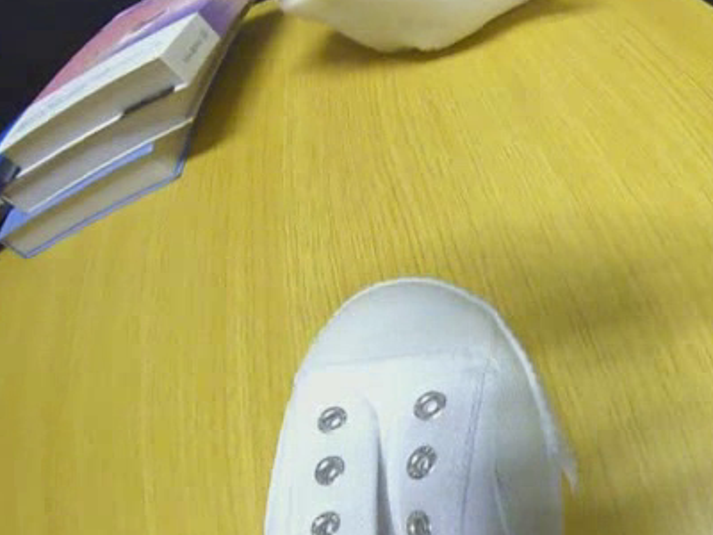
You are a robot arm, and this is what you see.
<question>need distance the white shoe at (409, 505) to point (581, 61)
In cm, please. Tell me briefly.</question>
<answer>About 29.0 cm.</answer>
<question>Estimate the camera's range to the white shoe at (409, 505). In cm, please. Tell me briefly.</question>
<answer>About 13.0 cm from the camera.</answer>
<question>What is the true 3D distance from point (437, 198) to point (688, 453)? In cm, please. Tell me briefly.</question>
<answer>Straight line: 16.8 cm.</answer>
